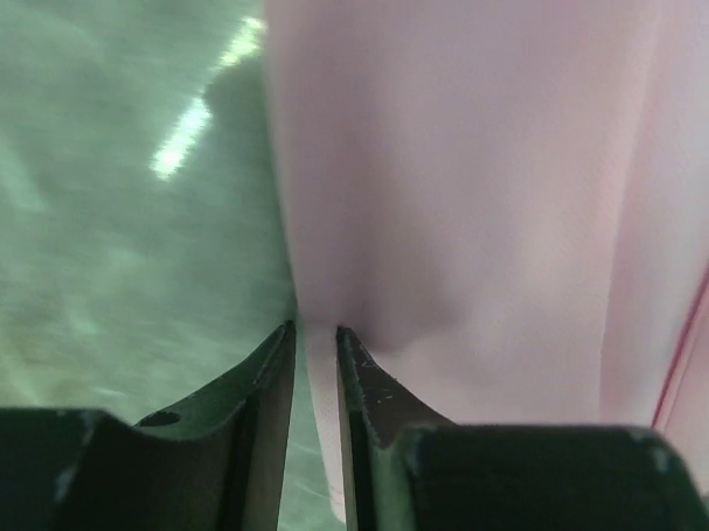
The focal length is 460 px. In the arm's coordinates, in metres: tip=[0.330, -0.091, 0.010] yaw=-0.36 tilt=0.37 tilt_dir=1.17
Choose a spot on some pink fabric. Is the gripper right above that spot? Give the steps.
Pink fabric: pixel (494, 160)
Spot straight below the gripper: (315, 331)
Error right in the image ~ 0.049 m
Error up in the image ~ 0.057 m
Image right, in the arm's axes = (cos(yaw), sin(yaw)) = (cos(-0.36), sin(-0.36)) = (0.936, -0.352)
Image up, in the arm's axes = (-sin(yaw), cos(yaw)) = (0.352, 0.936)
Move = error right * image right + error up * image up = 0.049 * (0.936, -0.352) + 0.057 * (0.352, 0.936) = (0.066, 0.036) m
Target = tip + move = (0.330, -0.091) + (0.066, 0.036) = (0.396, -0.055) m
Length of the move = sqrt(0.066**2 + 0.036**2) = 0.075 m
Lined up (within 0.02 m)? 0.075 >= 0.02, so no
